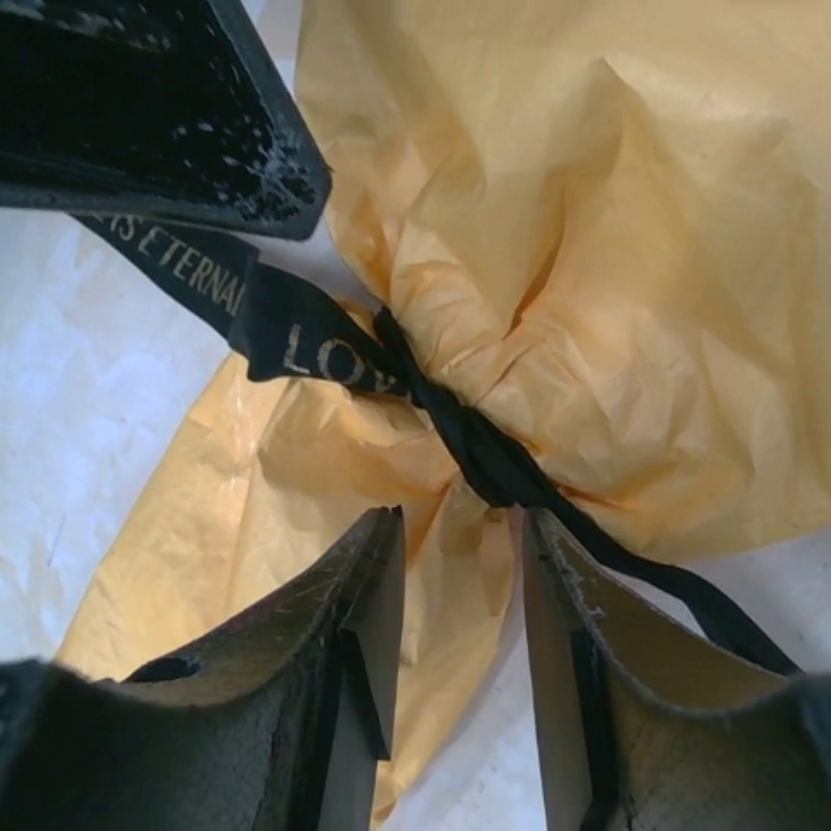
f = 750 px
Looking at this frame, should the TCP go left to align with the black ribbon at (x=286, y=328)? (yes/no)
Yes
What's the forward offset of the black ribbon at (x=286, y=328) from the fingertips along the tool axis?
About 3.1 cm
